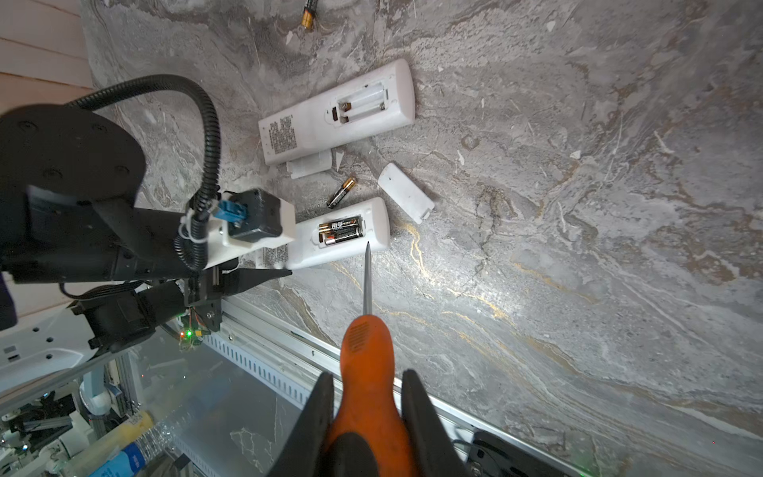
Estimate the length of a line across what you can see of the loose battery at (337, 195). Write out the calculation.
Real span ≈ 4.7 cm
Edges: (327, 207), (355, 177)
Apparent span = sqrt((355 - 327)^2 + (207 - 177)^2) = 41 px
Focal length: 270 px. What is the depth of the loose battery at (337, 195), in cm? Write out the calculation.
Distance = focal length * real span / apparent span = 270 * 4.7 / 41 = 31.0 cm
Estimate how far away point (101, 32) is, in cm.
44.6
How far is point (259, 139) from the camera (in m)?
0.33
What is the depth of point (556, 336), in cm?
22.6
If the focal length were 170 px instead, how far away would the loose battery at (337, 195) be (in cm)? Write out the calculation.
Distance = focal length * real span / apparent span = 170 * 4.7 / 41 = 19.5 cm
